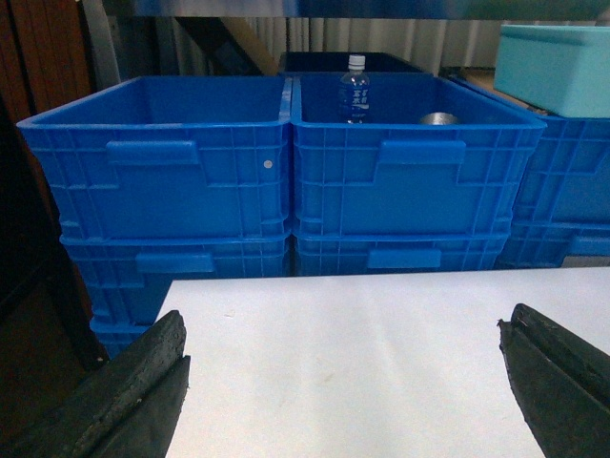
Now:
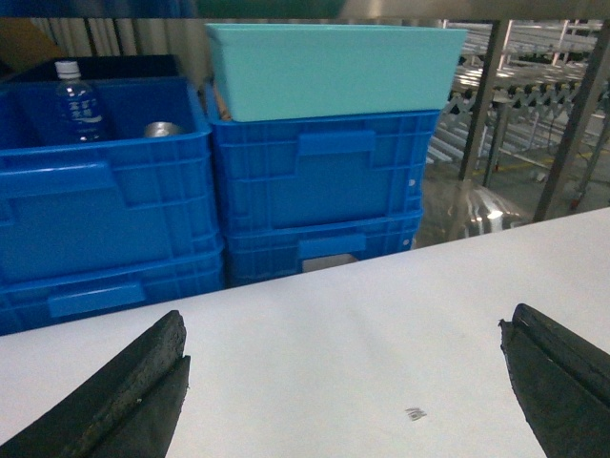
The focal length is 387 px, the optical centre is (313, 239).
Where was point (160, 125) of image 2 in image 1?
[438, 115]
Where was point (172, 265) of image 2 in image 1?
[469, 240]
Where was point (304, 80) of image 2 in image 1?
out of view
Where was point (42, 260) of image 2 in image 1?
[376, 219]
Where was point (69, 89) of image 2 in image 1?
[352, 79]
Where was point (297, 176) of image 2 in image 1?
[594, 174]
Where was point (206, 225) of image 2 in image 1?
[509, 209]
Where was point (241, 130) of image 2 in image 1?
[562, 125]
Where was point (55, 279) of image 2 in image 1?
[379, 236]
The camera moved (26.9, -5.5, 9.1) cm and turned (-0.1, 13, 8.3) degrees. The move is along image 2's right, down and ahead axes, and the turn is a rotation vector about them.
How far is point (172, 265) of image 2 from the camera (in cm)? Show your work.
In image 1: (469, 240)
Lens distortion: small
Without the rotation = (469, 240) rotated by (0.1, -13, -8.3) degrees = (373, 224)
Shift in x = 373 − 172 = 201 px
Pixels from centre = 373 − 313 = 60 px
Depth = (focal length × move right − pixels from centre × move ahead) ÷ shift = (387 × 26.9 − 60 × 9.1) ÷ 201 = (10410.3 − 546) ÷ 201 = 9864.3 ÷ 201 = 49.1 cm
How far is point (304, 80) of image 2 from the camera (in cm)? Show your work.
In image 1: out of view, so can't triangulate
Depth ≈ 45.6 cm
